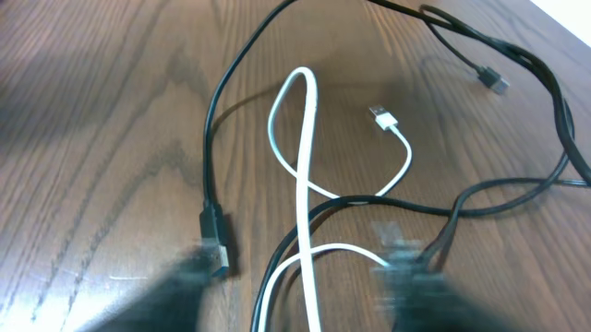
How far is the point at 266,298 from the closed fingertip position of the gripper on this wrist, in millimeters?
71

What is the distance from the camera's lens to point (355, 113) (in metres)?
0.258

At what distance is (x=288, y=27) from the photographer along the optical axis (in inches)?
12.96

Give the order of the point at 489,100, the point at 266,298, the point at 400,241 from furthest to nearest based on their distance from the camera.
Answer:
the point at 489,100 → the point at 400,241 → the point at 266,298

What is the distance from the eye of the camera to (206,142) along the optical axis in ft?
0.696

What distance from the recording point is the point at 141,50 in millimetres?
265

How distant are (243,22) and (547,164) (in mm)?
320

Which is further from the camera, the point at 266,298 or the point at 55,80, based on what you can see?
the point at 55,80

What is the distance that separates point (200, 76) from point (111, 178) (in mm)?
116

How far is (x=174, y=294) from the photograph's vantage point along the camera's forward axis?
0.067 meters

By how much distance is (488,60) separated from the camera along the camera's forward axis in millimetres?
359

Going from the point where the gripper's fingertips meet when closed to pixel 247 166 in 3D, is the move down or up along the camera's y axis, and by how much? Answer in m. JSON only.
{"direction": "up", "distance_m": 0.033}

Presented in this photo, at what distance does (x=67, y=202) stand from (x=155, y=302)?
14.8cm

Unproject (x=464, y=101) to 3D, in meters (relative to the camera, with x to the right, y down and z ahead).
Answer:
(0.172, -0.062, 0.298)

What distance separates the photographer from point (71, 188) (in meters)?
0.176

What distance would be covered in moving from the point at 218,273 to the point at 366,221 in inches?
3.82

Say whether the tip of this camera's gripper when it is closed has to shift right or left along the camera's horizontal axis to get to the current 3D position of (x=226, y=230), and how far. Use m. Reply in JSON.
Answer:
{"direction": "left", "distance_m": 0.038}

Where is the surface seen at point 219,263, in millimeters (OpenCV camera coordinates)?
(-38, 52, 157)

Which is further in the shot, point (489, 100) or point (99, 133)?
point (489, 100)

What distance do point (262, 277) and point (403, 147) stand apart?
0.503ft

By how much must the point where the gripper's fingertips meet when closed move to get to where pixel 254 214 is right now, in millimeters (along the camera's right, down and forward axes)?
(-24, -4, 91)

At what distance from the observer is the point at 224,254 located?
0.161 m

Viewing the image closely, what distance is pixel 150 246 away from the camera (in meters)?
0.164

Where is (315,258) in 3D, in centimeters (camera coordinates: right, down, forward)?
(1.3, 5.5, 17.5)

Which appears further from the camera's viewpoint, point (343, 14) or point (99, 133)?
point (343, 14)

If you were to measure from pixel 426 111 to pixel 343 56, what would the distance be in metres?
0.100

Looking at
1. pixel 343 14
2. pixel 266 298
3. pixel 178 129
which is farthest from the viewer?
pixel 343 14
